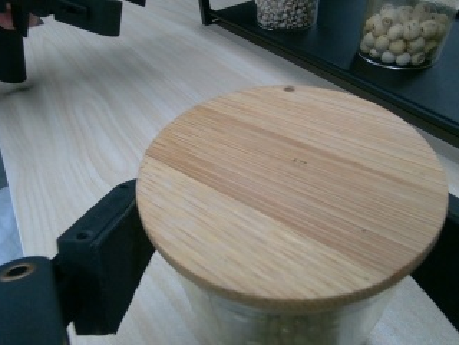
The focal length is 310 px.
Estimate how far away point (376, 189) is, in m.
0.071
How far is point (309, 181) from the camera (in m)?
0.073
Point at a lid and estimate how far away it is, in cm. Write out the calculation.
Pixel: (293, 189)
Opposite edges: (136, 199), (446, 199)
Apparent span = 446 - 136 = 310 px
Physical span ≈ 6.9 cm
Depth = focal length × physical span / apparent span = 310 × 6.9 / 310 = 6.9 cm
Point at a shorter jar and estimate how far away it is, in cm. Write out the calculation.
Pixel: (281, 15)
Opposite edges: (257, 15), (316, 15)
Apparent span = 316 - 257 = 59 px
Physical span ≈ 6.6 cm
Depth = focal length × physical span / apparent span = 310 × 6.6 / 59 = 34.7 cm
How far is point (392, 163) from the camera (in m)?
0.077
